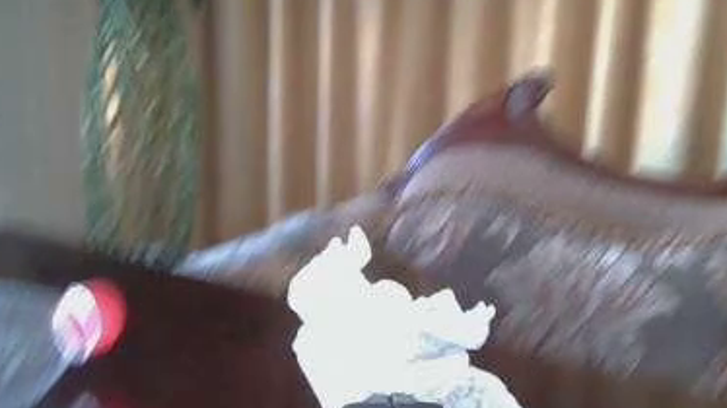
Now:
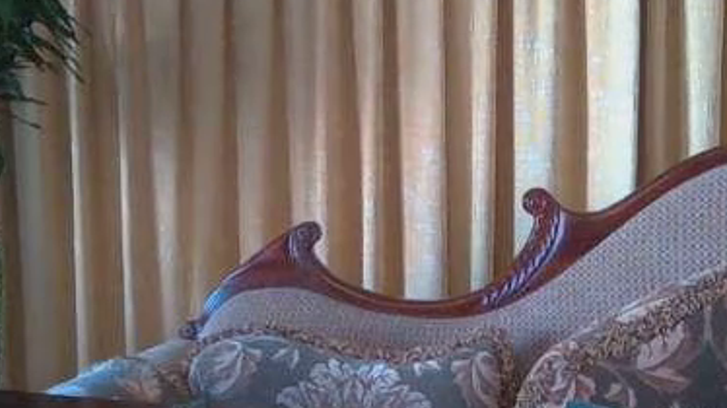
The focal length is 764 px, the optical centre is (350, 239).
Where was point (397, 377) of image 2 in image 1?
[634, 269]
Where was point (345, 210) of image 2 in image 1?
[575, 60]
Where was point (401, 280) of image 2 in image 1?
[632, 148]
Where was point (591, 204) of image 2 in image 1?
out of view
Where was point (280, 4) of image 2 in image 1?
out of view
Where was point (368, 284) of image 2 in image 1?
[592, 150]
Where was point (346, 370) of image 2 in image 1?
[574, 252]
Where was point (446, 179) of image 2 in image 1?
[707, 29]
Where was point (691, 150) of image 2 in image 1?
out of view
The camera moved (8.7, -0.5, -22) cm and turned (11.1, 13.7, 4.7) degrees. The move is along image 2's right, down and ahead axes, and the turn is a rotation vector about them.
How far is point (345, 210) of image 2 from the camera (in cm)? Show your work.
Same point in image 1: (575, 60)
Lens distortion: small
With the camera's turn undone = (575, 60) rotated by (-11.1, -13.7, -4.7) degrees = (374, 206)
Disparity in x = 374 − 345 = 29 px
Pixels from centre = 374 − 350 = 24 px
Depth = (focal length × move right − pixels from centre × move ahead) / disparity = (764 × 8.7 − 24 × (-22)) / 29 = (6646.8 − (-528)) / 29 = 7174.8 / 29 = 247.4 cm
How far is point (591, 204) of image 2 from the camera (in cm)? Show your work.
Same point in image 1: out of view, so can't triangulate
Estimated depth ≈ 218.6 cm
